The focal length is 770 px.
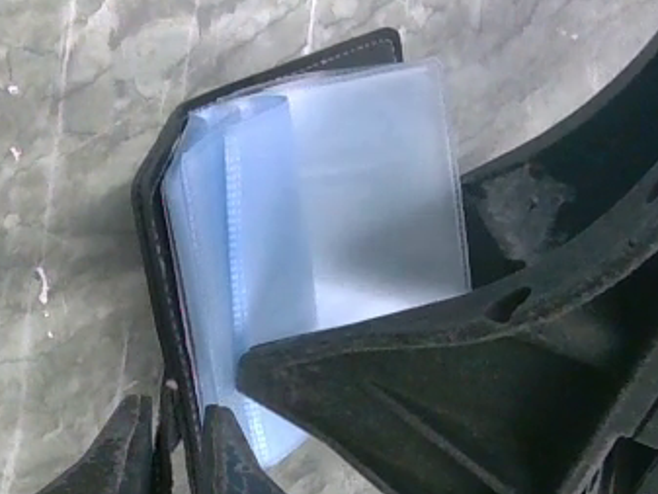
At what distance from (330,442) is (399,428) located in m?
0.019

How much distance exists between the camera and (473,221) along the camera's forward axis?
0.749 ft

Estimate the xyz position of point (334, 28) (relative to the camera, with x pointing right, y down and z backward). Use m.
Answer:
(0.001, -0.067, -0.247)

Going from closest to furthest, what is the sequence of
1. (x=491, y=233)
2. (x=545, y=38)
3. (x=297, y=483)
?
(x=491, y=233)
(x=297, y=483)
(x=545, y=38)

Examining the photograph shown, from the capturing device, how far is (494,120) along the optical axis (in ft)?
1.003

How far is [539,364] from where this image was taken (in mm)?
154

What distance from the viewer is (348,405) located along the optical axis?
0.178 metres

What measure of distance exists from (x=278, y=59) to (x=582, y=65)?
0.506ft

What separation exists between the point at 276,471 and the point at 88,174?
4.96 inches

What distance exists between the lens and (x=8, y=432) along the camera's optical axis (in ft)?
0.644

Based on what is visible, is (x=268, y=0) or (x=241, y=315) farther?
(x=268, y=0)

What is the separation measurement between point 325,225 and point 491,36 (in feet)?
0.382

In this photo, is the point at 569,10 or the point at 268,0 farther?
the point at 569,10

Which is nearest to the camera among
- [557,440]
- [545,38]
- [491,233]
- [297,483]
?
[557,440]

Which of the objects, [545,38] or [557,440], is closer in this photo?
[557,440]

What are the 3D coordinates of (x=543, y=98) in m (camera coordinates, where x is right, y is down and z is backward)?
(0.083, -0.057, -0.323)

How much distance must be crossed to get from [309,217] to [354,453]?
0.223ft

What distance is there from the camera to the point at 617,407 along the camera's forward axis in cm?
14.3

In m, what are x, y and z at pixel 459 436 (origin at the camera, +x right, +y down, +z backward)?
(0.028, 0.041, -0.168)

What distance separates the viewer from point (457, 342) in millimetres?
155

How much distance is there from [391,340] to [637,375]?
0.155 feet

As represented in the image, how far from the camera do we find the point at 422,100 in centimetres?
22.2

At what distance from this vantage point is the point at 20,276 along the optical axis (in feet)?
0.630
